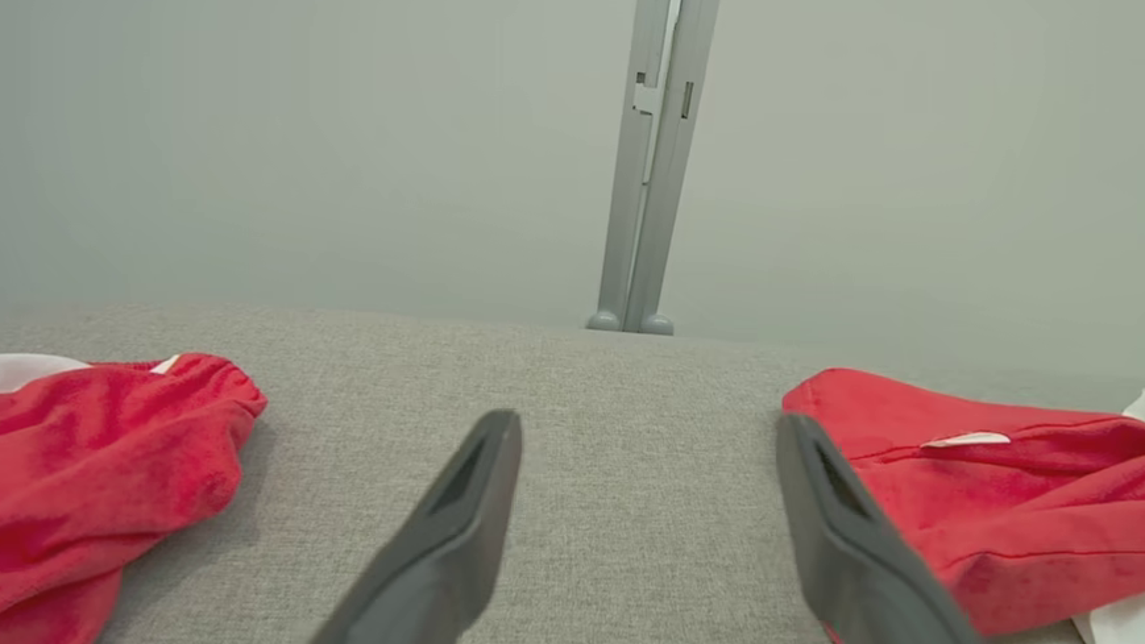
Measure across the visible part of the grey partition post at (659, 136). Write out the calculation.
Physical size: about 7.3 cm
Edge pixels: (620, 131), (689, 141)
Size in pixels = sqrt((689 - 620)^2 + (141 - 131)^2) = 70 px
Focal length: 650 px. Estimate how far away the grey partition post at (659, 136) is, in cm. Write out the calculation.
Distance = focal length * physical size / size in pixels = 650 * 7.3 / 70 = 67.8 cm
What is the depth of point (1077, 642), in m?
0.245
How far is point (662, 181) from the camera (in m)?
0.690
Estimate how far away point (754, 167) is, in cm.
69.6
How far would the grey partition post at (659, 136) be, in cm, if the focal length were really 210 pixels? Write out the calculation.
Distance = focal length * physical size / size in pixels = 210 * 7.3 / 70 = 21.9 cm
